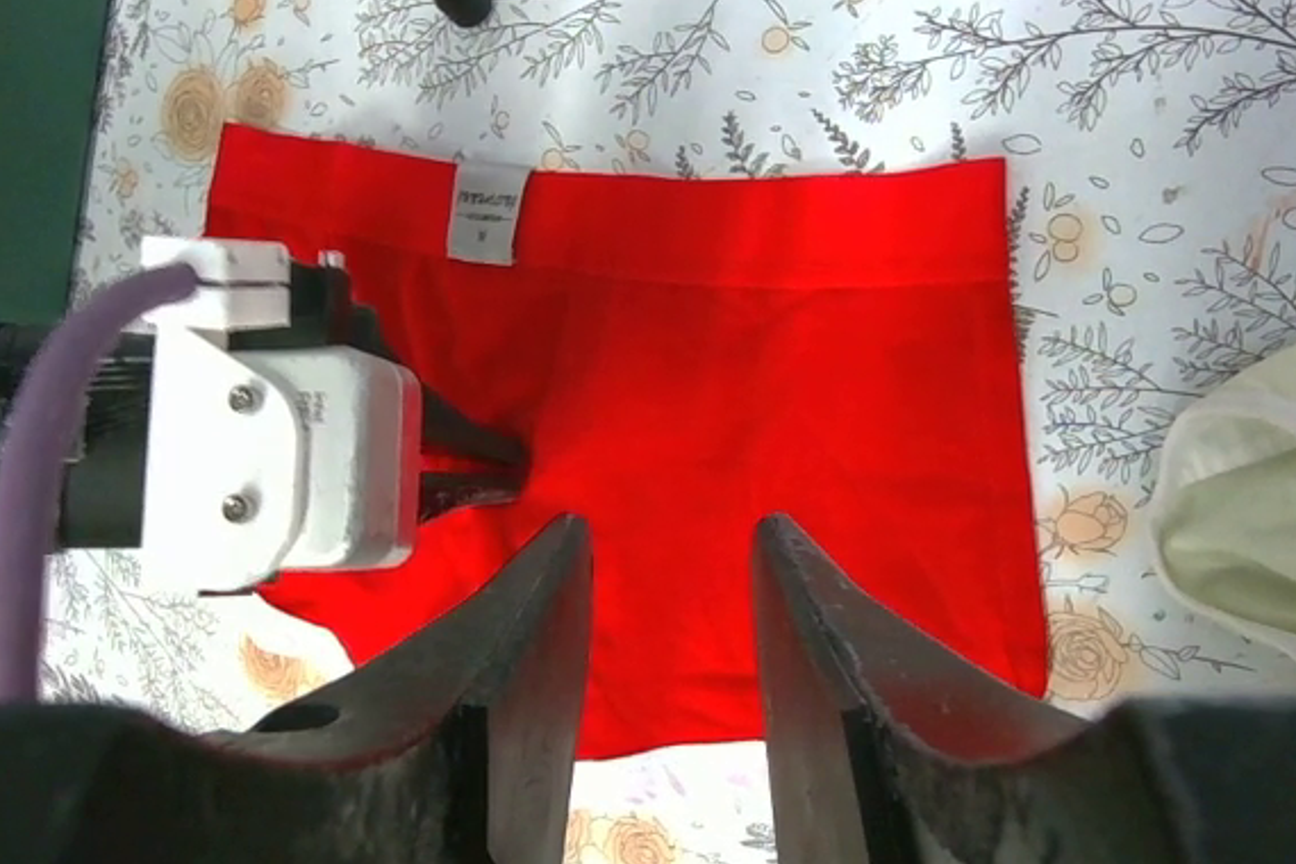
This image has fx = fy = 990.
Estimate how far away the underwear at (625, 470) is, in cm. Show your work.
Real span ≈ 20.2 cm
Edge pixels: (612, 755), (639, 178)
Apparent span = √((639 − 612)² + (755 − 178)²) = 578 px
Distance = focal length × real span ÷ apparent span = 990 × 20.2 ÷ 578 = 34.6 cm
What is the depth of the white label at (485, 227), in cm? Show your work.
Real span ≈ 3.4 cm
Edge pixels: (481, 261), (493, 167)
Apparent span = √((493 − 481)² + (261 − 167)²) = 95 px
Distance = focal length × real span ÷ apparent span = 990 × 3.4 ÷ 95 = 35.4 cm
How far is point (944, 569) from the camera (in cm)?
29.7
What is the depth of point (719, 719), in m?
0.334
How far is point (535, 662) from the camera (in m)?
0.094
